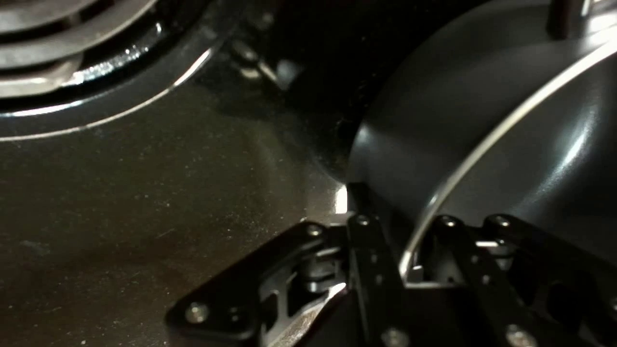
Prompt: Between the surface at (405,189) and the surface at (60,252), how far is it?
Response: ~18.6 cm

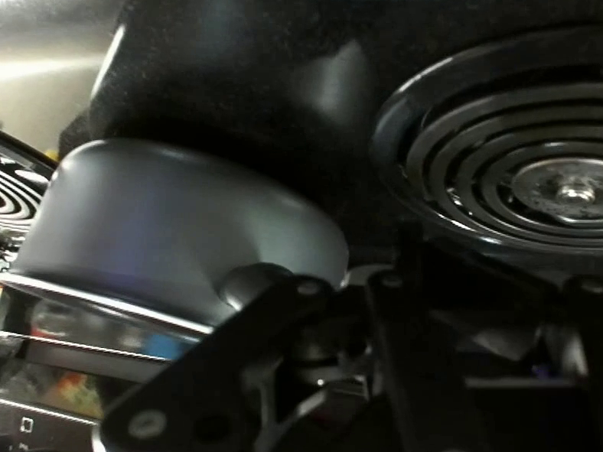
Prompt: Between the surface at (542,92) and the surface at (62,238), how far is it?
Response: ~22.2 cm

